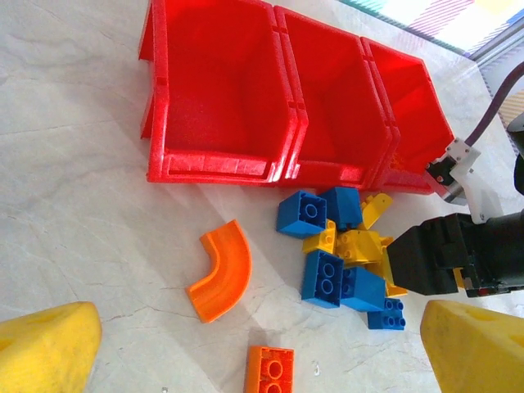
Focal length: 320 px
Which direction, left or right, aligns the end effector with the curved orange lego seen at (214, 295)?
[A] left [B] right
A
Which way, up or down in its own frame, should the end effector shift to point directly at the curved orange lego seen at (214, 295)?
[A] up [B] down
B
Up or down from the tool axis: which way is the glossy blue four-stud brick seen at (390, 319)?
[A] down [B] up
A
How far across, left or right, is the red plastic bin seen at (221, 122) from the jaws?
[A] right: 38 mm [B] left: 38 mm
B
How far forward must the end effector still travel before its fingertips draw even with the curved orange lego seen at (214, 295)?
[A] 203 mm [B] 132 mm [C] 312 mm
B
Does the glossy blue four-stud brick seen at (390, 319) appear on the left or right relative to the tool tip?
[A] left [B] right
B
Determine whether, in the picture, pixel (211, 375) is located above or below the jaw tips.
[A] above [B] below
B
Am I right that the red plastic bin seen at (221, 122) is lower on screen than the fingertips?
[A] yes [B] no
B
